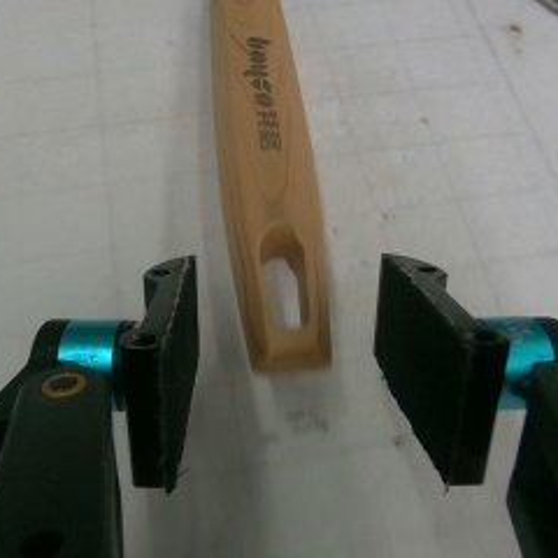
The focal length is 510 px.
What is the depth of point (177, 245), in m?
0.133
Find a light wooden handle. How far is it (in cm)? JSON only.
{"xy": [268, 191], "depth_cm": 11.3}
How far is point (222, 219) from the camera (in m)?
0.136
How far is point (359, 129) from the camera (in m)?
0.149
